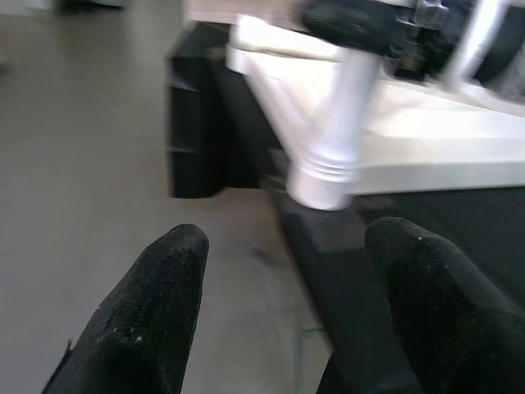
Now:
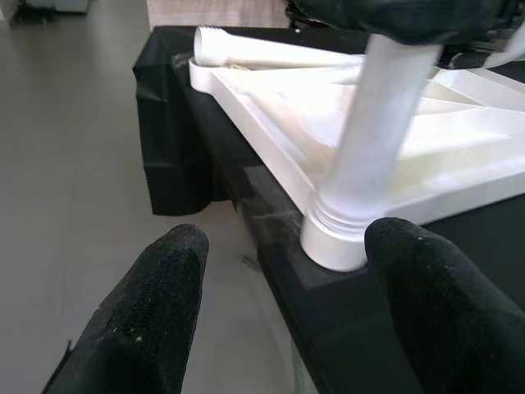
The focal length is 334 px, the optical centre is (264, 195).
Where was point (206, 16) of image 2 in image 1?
[238, 16]
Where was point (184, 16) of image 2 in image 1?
[218, 14]
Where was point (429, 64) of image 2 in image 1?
moved
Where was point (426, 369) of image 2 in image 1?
on the gripper
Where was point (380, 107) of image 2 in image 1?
moved
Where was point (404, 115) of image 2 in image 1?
moved
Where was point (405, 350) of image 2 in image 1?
on the gripper
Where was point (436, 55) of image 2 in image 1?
moved
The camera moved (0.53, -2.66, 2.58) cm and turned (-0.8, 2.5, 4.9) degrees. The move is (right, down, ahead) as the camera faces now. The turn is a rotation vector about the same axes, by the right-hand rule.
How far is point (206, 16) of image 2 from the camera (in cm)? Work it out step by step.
Match in image 1: (238, 16)
Lens distortion: small
Without the rotation = (238, 16) rotated by (0.8, -2.5, -4.9) degrees = (207, 13)
Shift in y = 13 - 16 = -3 px, too small to triangulate
Depth by eye ≈ 120.8 cm
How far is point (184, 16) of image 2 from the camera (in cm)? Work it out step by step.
Match in image 1: (218, 14)
Lens distortion: small
Without the rotation = (218, 14) rotated by (0.8, -2.5, -4.9) degrees = (187, 12)
Shift in y = 12 - 16 = -4 px, too small to triangulate
Depth by eye ≈ 118.0 cm
